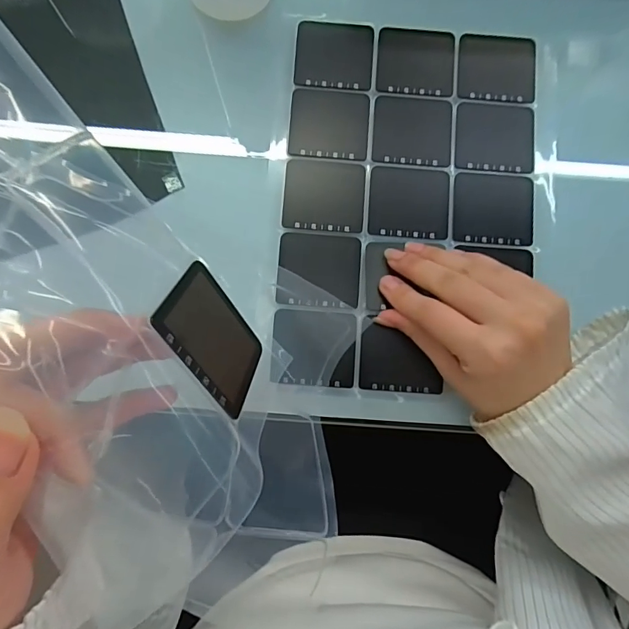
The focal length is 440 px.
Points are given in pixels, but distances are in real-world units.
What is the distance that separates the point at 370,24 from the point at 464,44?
7.0 centimetres

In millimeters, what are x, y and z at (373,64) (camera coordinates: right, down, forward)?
(43, -181, 317)

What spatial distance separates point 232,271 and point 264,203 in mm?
53

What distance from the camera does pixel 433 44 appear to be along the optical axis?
1.050ft

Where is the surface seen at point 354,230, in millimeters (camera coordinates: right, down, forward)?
(28, -58, 303)

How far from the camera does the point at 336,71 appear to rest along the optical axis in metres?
0.315

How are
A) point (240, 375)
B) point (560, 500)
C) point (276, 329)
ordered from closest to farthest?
point (240, 375) → point (560, 500) → point (276, 329)

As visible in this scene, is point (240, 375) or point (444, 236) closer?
point (240, 375)

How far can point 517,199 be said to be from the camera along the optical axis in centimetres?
30.8

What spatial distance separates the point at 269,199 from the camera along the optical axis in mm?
305

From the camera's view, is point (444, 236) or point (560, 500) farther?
point (444, 236)

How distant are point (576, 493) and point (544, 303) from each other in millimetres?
100

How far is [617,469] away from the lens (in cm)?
23.3

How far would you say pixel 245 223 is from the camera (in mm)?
304

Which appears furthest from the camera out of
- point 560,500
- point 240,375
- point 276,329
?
point 276,329

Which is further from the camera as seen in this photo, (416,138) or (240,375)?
(416,138)

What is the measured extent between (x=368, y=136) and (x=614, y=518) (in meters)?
0.274

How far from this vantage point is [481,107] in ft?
1.030

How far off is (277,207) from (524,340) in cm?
17.8

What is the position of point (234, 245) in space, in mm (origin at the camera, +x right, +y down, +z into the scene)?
(-55, -47, 301)

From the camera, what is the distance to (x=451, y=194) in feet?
1.007

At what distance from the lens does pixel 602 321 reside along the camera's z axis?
289mm

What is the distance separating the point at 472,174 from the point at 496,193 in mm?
22
